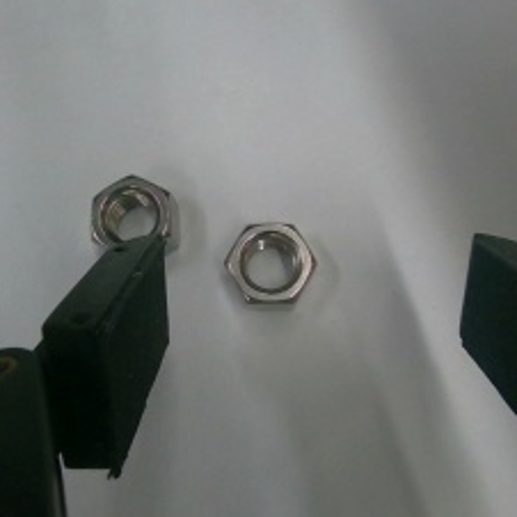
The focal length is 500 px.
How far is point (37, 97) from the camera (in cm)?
14.8
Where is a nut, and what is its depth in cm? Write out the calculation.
Position in the image: (275, 236)
Edge pixels: (225, 263), (314, 263)
Apparent span = 314 - 225 = 89 px
Real span ≈ 2.2 cm
Depth = focal length * real span / apparent span = 500 * 2.2 / 89 = 12.4 cm
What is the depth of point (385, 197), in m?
0.139
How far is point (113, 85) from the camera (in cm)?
14.9
